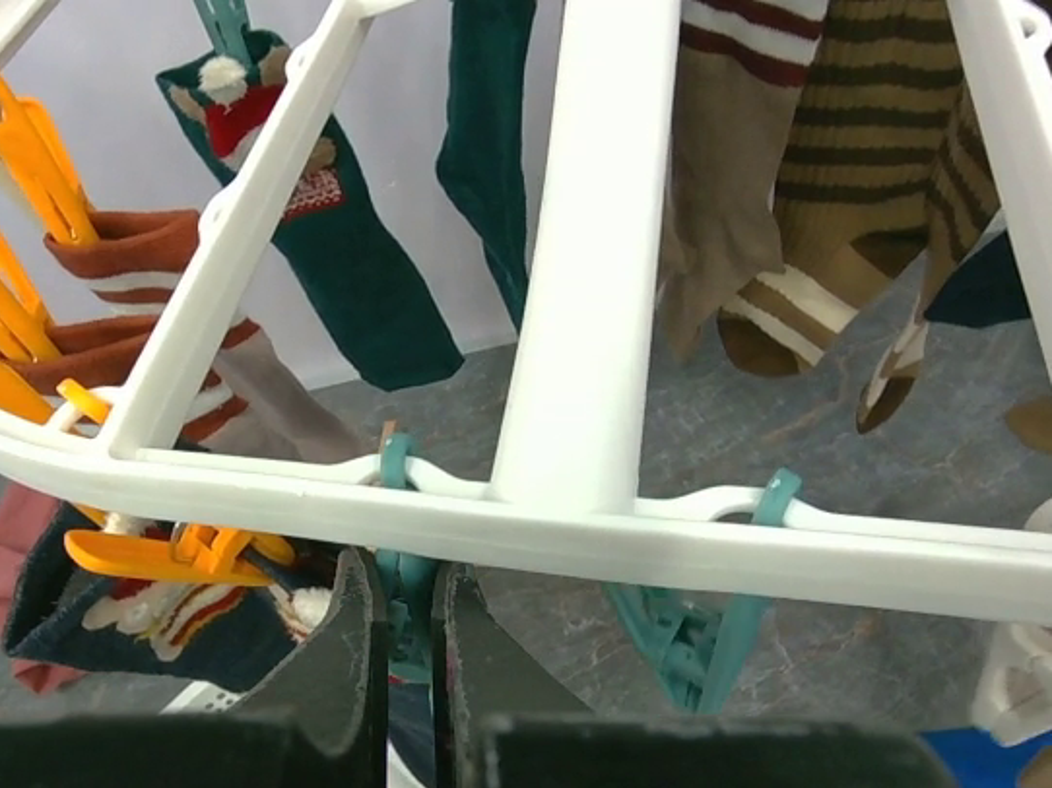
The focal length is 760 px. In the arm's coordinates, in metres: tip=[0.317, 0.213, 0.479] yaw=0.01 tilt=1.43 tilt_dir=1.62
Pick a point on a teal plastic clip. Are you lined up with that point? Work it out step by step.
Teal plastic clip: pixel (393, 466)
Where the gripper would land, going straight down: (417, 573)
Gap right in the image ≈ 0.004 m
Gap up in the image ≈ 0.008 m
Image right, in the arm's axes = (cos(yaw), sin(yaw)) = (cos(0.01), sin(0.01)) = (1.000, 0.010)
Image up, in the arm's axes = (-sin(yaw), cos(yaw)) = (-0.010, 1.000)
Move = gap right * image right + gap up * image up = 0.004 * (1.000, 0.010) + 0.008 * (-0.010, 1.000) = (0.004, 0.008) m
New position = tip + move = (0.317, 0.213) + (0.004, 0.008) = (0.321, 0.221) m
Distance to move = sqrt(0.004^2 + 0.008^2) = 0.009 m
Lined up (within 0.02 m)? 0.009 < 0.02, so yes
